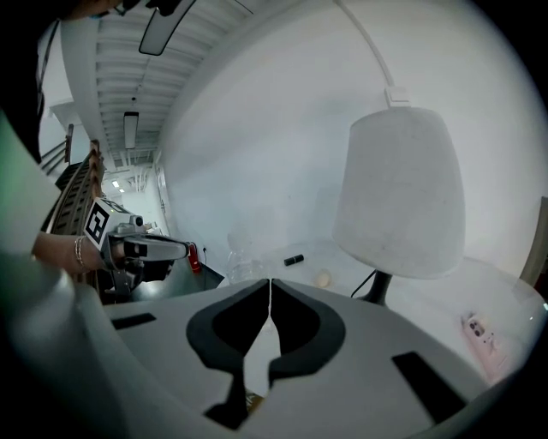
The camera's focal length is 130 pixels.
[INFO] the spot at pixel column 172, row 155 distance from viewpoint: 145.9 centimetres.
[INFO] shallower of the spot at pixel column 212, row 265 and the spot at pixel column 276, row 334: The spot at pixel column 276, row 334.
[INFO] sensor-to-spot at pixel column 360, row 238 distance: 13.0 centimetres.
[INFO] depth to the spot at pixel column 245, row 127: 69.0 centimetres.
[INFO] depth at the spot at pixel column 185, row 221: 166.1 centimetres.
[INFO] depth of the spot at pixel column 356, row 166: 14.1 centimetres.
